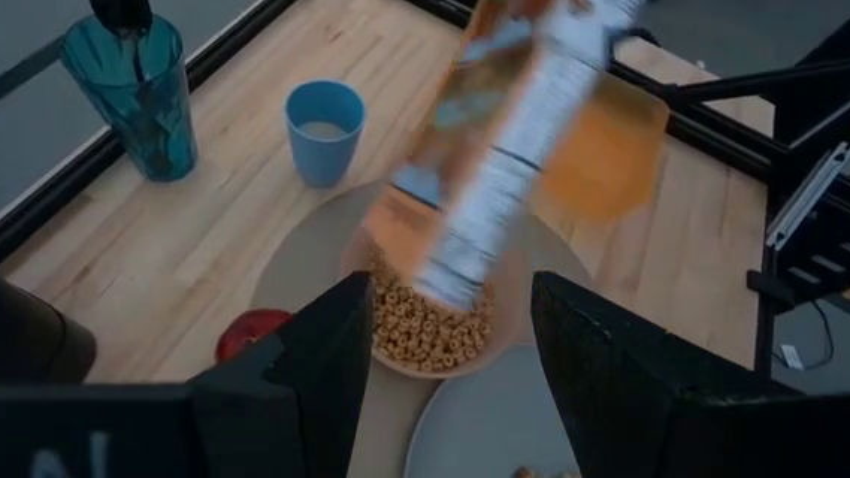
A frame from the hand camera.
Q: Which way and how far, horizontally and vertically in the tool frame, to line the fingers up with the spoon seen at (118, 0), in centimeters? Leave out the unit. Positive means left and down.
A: [+24.8, -8.5]
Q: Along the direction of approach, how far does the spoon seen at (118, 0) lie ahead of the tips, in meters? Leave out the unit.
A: 0.319
